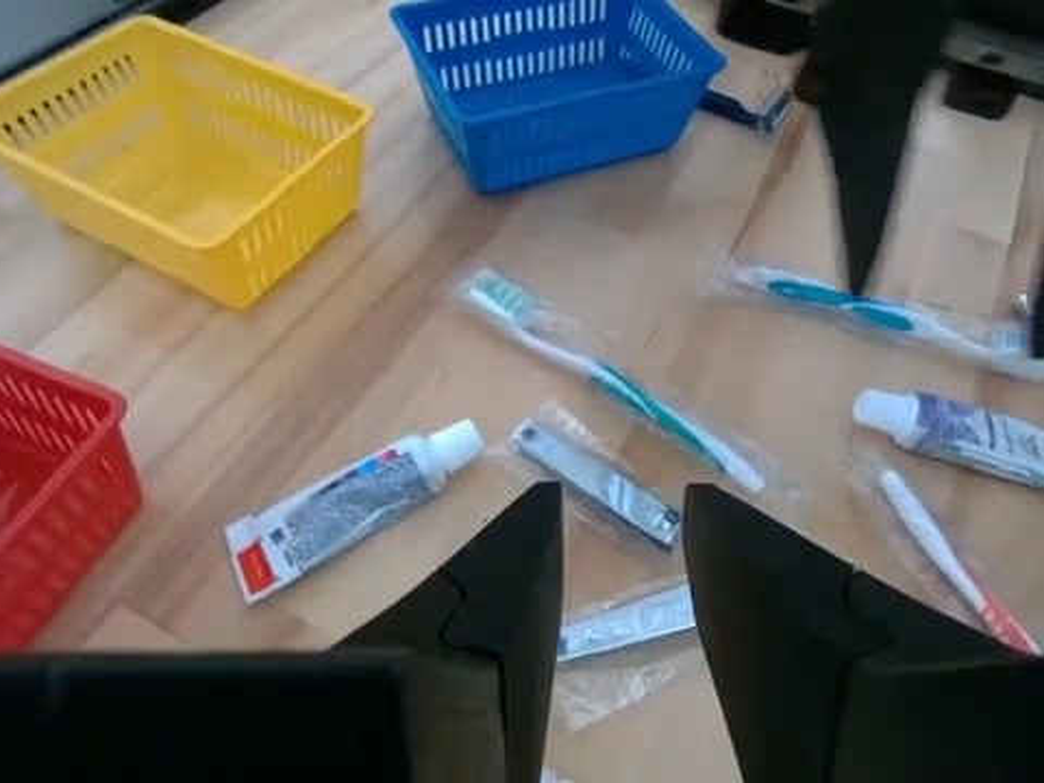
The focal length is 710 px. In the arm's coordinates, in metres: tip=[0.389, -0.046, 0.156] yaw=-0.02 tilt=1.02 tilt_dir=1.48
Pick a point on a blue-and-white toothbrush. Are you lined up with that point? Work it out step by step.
Blue-and-white toothbrush: at (496, 296)
Where the gripper would land if lowered straight down: (541, 750)
Error right in the picture ≈ -0.027 m
Error up in the picture ≈ 0.200 m
Picture right, in the arm's axes = (cos(yaw), sin(yaw)) = (cos(-0.02), sin(-0.02)) = (1.000, -0.020)
Picture up, in the arm's axes = (-sin(yaw), cos(yaw)) = (0.020, 1.000)
Move = error right × picture right + error up × picture up = -0.027 × (1.000, -0.020) + 0.200 × (0.020, 1.000) = (-0.023, 0.201) m
Target = tip + move = (0.389, -0.046) + (-0.023, 0.201) = (0.366, 0.155) m
Distance to move = √((-0.023)² + 0.201²) = 0.202 m
Lined up (within 0.02 m)? 0.202 ≥ 0.02, so no
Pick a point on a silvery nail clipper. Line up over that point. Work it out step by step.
Silvery nail clipper: at (647, 620)
Where the gripper would land if lowered straight down: (541, 750)
Error right in the picture ≈ 0.036 m
Error up in the picture ≈ 0.042 m
Picture right, in the arm's axes = (cos(yaw), sin(yaw)) = (cos(-0.02), sin(-0.02)) = (1.000, -0.020)
Picture up, in the arm's axes = (-sin(yaw), cos(yaw)) = (0.020, 1.000)
Move = error right × picture right + error up × picture up = 0.036 × (1.000, -0.020) + 0.042 × (0.020, 1.000) = (0.037, 0.041) m
Target = tip + move = (0.389, -0.046) + (0.037, 0.041) = (0.426, -0.005) m
Distance to move = √(0.037² + 0.041²) = 0.055 m
Lined up to begin with (within 0.02 m)? 0.055 ≥ 0.02, so no
